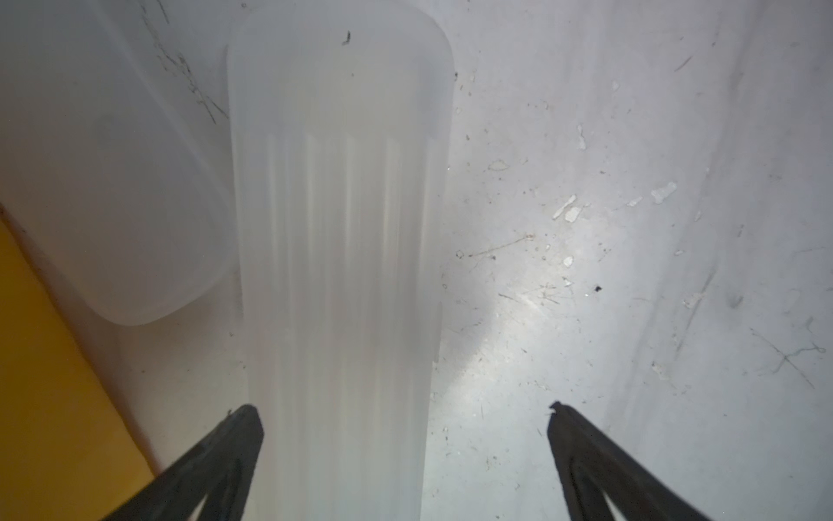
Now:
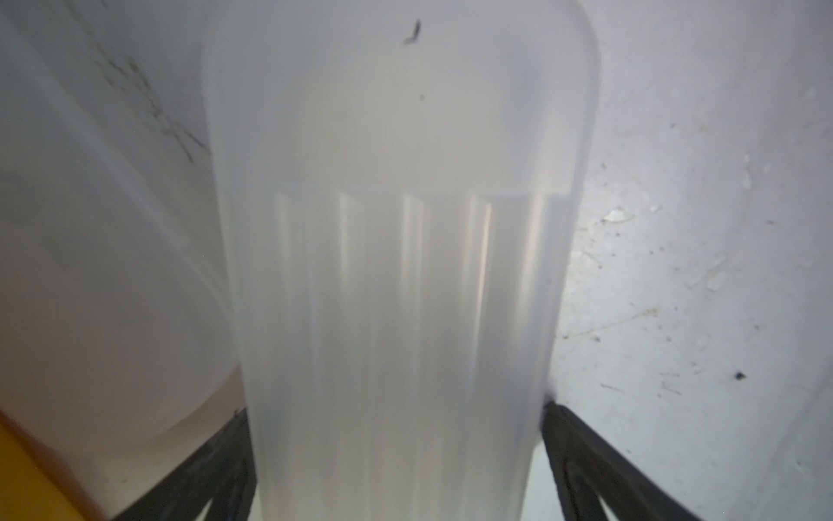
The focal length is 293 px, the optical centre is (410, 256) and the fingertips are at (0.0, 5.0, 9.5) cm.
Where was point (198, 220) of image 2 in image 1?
[216, 162]
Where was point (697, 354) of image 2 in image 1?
[565, 270]
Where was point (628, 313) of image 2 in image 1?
[513, 238]
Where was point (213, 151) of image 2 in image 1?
[230, 110]
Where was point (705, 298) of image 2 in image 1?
[565, 227]
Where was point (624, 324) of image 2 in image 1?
[511, 246]
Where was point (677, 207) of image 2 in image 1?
[538, 160]
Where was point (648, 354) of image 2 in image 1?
[530, 270]
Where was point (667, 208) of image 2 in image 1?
[531, 160]
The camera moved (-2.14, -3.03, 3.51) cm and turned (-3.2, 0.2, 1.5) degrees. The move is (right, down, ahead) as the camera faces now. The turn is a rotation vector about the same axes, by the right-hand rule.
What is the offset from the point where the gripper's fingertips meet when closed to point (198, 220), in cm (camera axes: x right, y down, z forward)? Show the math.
In image 1: (216, 162)
Lens distortion: small
With the camera's turn undone = (216, 162) rotated by (3.2, -0.2, -1.5) degrees = (208, 149)
Parallax in y = 149 − 220 = -71 px
Pixels from centre = 149 − 256 = -107 px
Depth = (focal length × move down − pixels from centre × move ahead) / parallax = (293 × (-3.03) − (-107) × 3.51) / (-71) = (-887.79 − (-375.57)) / (-71) = -512.22 / (-71) = 7.2 cm
Right of the camera = (x − centre x) × depth / focal length = (198 − 410) × 7.2 / 293 = -5.2 cm
Down from the camera = (y − centre y) × depth / focal length = (220 − 256) × 7.2 / 293 = -0.9 cm
From the fingertips = (right, down, depth) − fingertips = (-5.2, -0.9, 7.2) − (0.0, 5.0, 9.5) = (-5.2, -5.9, -2.3) cm
Between the fingers? no
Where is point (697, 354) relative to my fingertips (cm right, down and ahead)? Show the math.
In image 1: (565, 270)
Lens distortion: small
With the camera's turn undone = (565, 270) rotated by (3.2, -0.2, -1.5) degrees = (564, 250)
Parallax in x = 564 − 697 = -133 px
Pixels from centre = 564 − 410 = 154 px
Depth = (focal length × move right − pixels from centre × move ahead) / parallax = (293 × (-2.14) − 154 × 3.51) / (-133) = (-627.02 − 540.54) / (-133) = -1167.56 / (-133) = 8.8 cm
Right of the camera ≈ 8.7 cm
Down from the camera ≈ 2.8 cm
From the fingertips = (right, down, depth) − fingertips = (8.7, 2.8, 8.8) − (0.0, 5.0, 9.5) = (8.7, -2.2, -0.7) cm
Between the fingers? no
